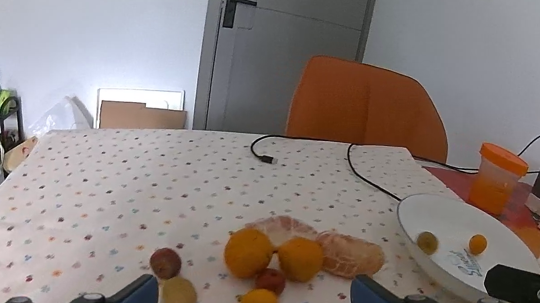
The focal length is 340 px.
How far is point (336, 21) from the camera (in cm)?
160.2
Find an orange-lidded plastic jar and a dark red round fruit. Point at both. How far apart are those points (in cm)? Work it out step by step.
Orange-lidded plastic jar: at (502, 169), depth ≈ 46.5 cm
Dark red round fruit: at (165, 261), depth ≈ 25.7 cm
Offset across the image ≈ 50.3 cm
Depth offset = 46.5 - 25.7 = 20.8 cm
Straight-line distance = sqrt(offset across the image^2 + depth offset^2) = sqrt(50.3^2 + 20.8^2) = 54.4 cm
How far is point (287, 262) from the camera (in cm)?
27.9
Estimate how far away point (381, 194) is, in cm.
46.3
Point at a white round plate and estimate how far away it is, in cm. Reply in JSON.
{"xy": [452, 220], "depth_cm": 39.8}
